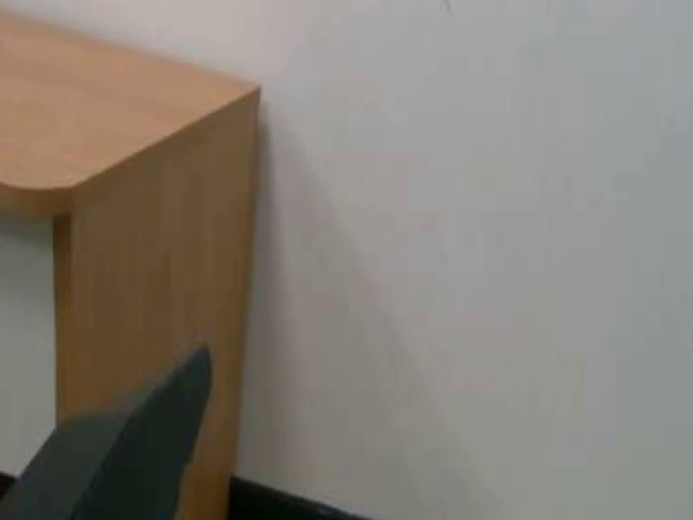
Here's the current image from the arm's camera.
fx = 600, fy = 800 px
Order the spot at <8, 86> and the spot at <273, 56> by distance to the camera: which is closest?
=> spot at <8, 86>
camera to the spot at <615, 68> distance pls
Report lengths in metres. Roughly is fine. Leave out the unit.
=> 0.57
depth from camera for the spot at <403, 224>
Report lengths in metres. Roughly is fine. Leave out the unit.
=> 0.66
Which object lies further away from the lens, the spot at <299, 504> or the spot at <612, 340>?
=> spot at <299, 504>
